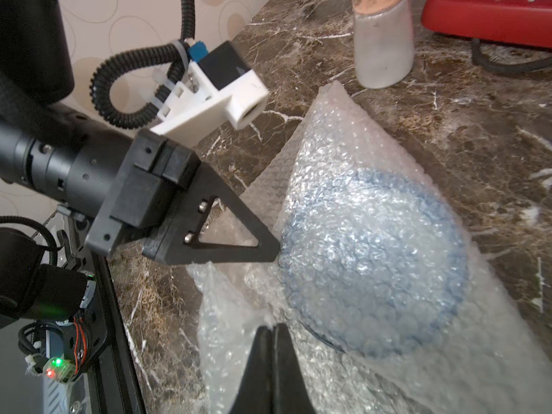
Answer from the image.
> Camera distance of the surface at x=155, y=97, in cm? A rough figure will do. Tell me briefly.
I'd say 16 centimetres.
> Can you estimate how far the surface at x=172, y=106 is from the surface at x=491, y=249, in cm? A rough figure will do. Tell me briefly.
It comes to 25 centimetres.
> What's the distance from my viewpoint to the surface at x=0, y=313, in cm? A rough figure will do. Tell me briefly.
Depth: 24 centimetres.
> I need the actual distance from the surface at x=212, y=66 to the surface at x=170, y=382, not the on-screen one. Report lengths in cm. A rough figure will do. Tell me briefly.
Looks like 27 centimetres.
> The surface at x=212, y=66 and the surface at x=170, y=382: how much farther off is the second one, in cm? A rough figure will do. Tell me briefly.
My estimate is 7 centimetres.
